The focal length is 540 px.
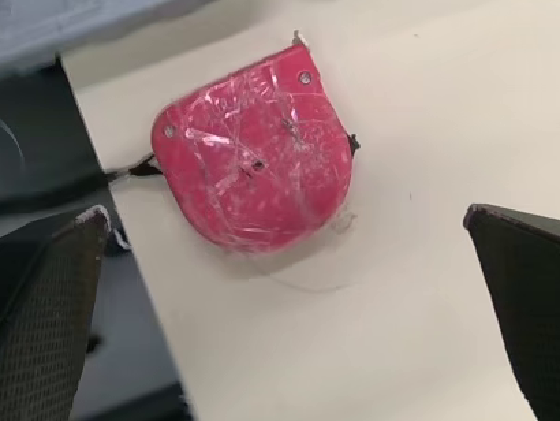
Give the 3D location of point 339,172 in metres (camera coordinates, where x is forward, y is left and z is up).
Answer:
(0.162, -0.017, 0.011)

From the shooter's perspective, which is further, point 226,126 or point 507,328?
point 226,126

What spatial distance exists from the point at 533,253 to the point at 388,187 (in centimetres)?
9.2

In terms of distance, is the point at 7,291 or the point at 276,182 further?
the point at 276,182

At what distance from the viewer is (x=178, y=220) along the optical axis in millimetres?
171

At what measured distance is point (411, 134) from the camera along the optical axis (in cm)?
17.5

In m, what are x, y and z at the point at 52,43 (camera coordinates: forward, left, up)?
(0.154, 0.069, 0.051)

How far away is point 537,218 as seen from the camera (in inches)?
3.57

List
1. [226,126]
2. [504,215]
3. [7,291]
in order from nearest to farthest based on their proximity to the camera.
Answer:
1. [7,291]
2. [504,215]
3. [226,126]

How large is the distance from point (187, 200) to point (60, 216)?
0.07 m

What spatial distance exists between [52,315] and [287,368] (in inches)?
4.30

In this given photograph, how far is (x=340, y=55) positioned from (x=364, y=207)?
5.0 cm

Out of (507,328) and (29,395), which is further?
(507,328)

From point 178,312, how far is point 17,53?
0.09 metres

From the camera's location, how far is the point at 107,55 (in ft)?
0.56

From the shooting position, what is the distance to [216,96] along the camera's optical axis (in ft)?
0.52

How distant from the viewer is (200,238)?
0.561 feet

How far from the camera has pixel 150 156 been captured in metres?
0.17

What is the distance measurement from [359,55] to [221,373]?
0.11m

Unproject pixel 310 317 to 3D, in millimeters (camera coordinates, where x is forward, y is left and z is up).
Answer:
(172, -9, -34)

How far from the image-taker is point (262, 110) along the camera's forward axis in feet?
0.52

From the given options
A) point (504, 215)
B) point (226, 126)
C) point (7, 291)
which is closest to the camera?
point (7, 291)

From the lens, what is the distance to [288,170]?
0.16m
